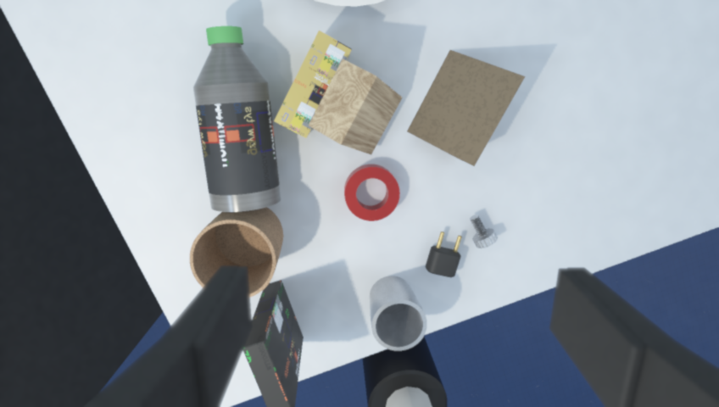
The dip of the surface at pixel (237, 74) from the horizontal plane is 40 deg.
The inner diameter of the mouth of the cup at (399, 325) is 46 mm.
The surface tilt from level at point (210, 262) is 89 deg.
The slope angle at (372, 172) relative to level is 0 deg.
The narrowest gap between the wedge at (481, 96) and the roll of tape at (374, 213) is 42 mm.
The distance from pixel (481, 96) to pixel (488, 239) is 144 mm.
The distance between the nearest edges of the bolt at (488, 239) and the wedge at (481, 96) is 61 mm.
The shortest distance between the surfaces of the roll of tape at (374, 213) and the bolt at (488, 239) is 78 mm.
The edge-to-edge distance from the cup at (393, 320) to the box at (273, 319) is 79 mm.
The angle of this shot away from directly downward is 14 deg.
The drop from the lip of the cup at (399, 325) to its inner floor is 63 mm.
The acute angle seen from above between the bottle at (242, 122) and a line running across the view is 86 deg.
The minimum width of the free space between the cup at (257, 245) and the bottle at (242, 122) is 4 mm.
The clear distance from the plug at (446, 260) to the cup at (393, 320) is 25 mm.
